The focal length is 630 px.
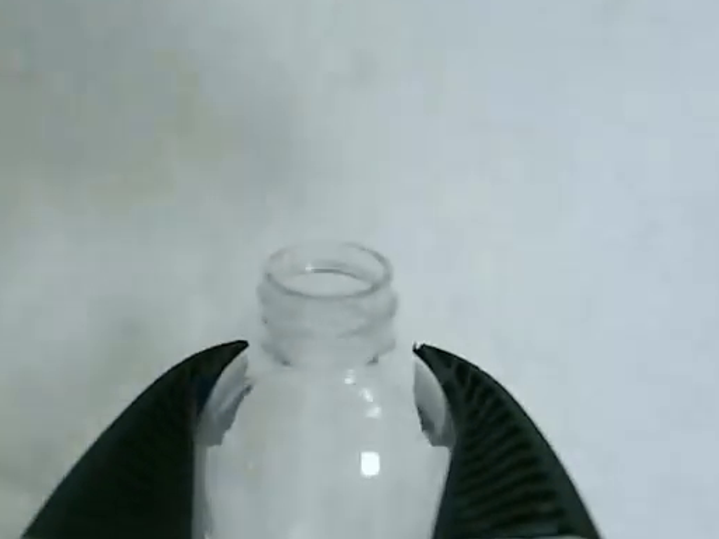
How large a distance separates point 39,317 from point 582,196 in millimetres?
156

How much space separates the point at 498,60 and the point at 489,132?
19 mm

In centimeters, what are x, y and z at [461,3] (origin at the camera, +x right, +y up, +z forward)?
(2.7, 7.1, 17.2)

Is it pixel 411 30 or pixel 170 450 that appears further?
pixel 411 30

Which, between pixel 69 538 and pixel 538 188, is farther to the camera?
pixel 538 188

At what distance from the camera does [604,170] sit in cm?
18.4

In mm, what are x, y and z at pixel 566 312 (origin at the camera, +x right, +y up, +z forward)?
(62, -13, 190)

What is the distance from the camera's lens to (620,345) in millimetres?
194

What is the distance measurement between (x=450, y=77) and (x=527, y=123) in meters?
0.025

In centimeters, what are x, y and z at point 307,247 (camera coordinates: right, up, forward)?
(-1.5, 0.6, 17.7)

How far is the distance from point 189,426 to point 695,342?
0.161m

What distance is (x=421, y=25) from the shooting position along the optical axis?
17.2 cm

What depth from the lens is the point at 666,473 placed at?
0.202m

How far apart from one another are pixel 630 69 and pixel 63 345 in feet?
0.575

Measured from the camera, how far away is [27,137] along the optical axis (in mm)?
164

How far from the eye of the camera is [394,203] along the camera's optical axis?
17.9 cm

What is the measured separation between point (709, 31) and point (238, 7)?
13.0cm

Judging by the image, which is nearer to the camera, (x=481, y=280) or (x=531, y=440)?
(x=531, y=440)

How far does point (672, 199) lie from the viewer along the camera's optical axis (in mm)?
188

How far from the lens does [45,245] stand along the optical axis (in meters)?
0.169

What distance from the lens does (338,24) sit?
0.169m
